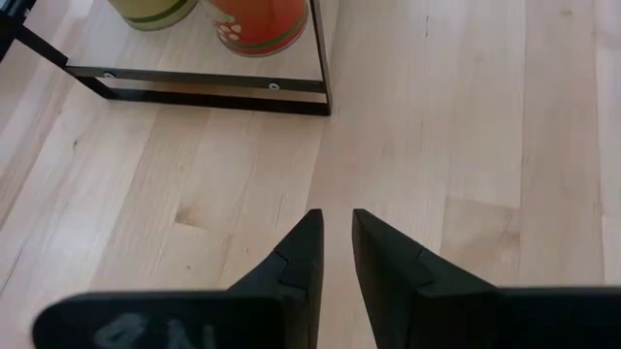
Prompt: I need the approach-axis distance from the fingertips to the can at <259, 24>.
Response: Roughly 0.112 meters ahead of the tips.

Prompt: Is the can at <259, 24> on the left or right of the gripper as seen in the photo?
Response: Going by the photo, left.

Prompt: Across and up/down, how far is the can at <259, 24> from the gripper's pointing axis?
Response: It's 0.042 meters to the left and 0.074 meters up.

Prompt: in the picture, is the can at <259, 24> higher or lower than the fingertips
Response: The can at <259, 24> is higher in the picture.

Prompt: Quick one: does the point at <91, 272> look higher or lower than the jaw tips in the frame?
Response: In the frame, the point at <91, 272> appears lower than the jaw tips.

